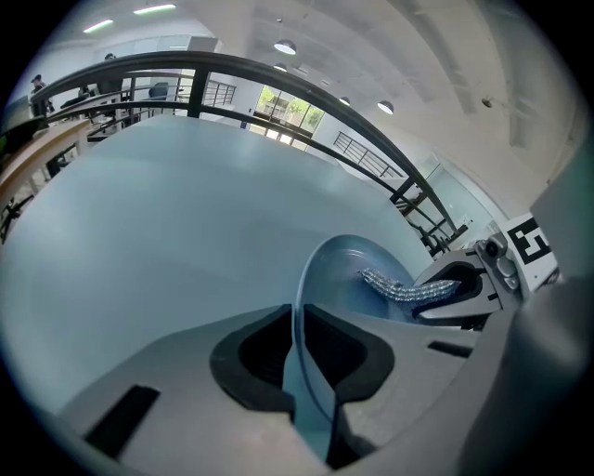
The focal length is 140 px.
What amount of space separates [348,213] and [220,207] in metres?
0.292

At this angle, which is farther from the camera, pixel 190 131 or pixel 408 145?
pixel 408 145

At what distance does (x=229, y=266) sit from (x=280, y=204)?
13.9 cm

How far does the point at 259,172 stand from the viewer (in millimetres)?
277

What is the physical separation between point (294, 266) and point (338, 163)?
6889 mm

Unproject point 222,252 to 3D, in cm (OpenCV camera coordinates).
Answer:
(-8.2, 2.1, 13.9)

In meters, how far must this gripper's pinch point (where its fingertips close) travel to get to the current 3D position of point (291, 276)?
0.051

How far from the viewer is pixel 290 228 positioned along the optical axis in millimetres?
211

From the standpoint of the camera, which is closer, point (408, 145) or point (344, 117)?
point (344, 117)

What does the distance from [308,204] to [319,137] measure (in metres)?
7.768

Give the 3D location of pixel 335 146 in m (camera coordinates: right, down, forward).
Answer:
(1.915, -4.426, 6.332)

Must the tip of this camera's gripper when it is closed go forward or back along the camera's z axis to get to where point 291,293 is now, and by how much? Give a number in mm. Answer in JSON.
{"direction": "forward", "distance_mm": 35}

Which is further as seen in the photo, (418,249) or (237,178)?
(418,249)

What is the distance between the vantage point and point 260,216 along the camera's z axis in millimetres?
199

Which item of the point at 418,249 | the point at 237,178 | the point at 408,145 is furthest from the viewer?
the point at 408,145

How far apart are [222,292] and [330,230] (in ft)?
0.666

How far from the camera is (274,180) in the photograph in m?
0.281

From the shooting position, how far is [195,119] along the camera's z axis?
1.156 ft

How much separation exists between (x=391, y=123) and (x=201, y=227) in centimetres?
623.9

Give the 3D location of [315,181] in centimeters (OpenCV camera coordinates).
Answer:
(4.8, -14.4, 37.6)

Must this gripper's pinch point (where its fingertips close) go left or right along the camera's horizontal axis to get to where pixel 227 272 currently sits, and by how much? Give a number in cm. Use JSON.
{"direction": "left", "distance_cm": 7.8}

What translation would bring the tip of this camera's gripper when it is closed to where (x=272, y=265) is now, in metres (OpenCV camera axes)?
(-0.038, -0.016, 0.047)

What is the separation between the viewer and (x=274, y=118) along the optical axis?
5.563 m

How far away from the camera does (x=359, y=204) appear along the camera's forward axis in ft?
1.412

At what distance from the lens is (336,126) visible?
5.820 m

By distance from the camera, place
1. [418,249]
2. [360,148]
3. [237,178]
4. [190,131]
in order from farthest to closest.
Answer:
[360,148] → [418,249] → [190,131] → [237,178]

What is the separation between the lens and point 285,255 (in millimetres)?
175
